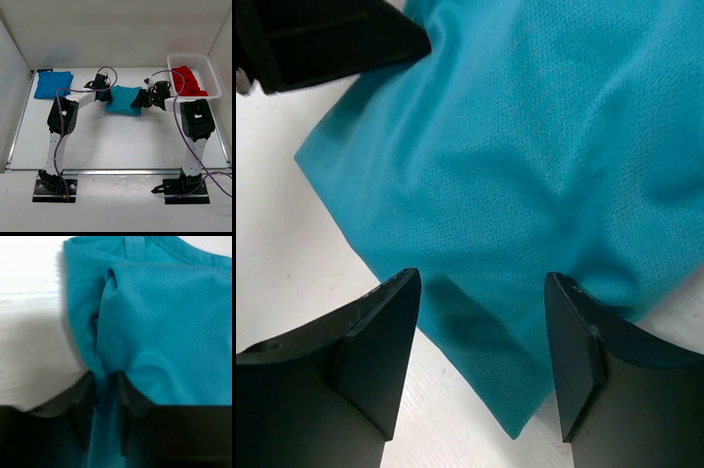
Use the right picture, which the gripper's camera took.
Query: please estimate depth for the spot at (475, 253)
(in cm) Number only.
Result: 15.8
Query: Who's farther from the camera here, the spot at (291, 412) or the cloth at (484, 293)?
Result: cloth at (484, 293)
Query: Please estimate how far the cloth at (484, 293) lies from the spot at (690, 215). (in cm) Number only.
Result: 8.4
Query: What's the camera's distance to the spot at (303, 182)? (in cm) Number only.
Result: 32.6
